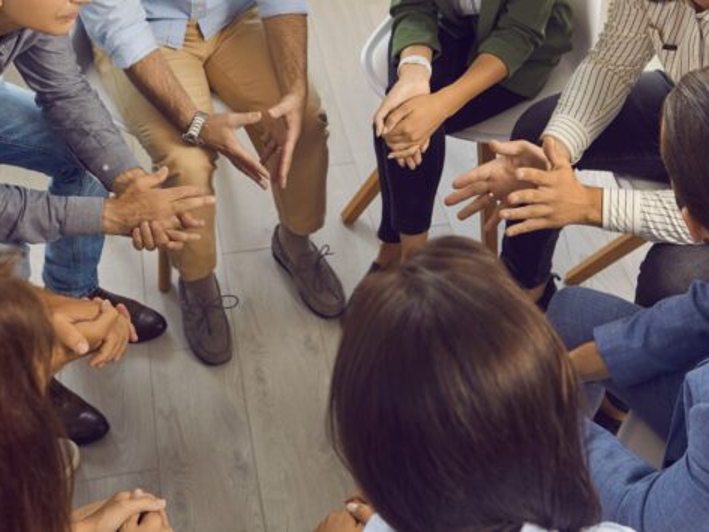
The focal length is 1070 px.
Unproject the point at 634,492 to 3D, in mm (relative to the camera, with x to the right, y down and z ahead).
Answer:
(320, 258, 1219)

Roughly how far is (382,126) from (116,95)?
0.53 m

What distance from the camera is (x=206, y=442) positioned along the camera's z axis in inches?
80.7

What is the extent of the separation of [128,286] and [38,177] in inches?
17.4

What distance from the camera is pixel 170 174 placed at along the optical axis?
6.64 ft

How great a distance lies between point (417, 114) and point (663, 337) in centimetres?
70

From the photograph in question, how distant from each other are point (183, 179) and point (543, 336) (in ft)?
4.03

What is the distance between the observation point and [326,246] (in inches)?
96.4

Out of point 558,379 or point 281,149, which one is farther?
point 281,149

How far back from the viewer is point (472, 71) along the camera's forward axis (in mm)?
1979

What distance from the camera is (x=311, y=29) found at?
10.1 feet

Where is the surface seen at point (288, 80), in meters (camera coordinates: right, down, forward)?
(-0.13, -0.37, 2.12)

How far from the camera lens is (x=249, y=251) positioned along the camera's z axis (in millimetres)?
2455

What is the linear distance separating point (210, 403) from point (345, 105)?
1.01 m

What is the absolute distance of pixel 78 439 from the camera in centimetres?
203

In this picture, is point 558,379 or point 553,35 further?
point 553,35

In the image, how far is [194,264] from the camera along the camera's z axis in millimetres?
2123

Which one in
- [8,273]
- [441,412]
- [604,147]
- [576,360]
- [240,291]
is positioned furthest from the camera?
[240,291]

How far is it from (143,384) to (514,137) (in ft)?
2.92

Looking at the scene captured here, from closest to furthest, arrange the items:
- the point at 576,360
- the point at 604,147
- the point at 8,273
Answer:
the point at 8,273, the point at 576,360, the point at 604,147

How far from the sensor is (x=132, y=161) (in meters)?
2.01

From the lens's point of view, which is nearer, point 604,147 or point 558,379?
point 558,379

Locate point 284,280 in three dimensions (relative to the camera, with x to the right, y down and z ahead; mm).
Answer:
(-158, 34, 2389)
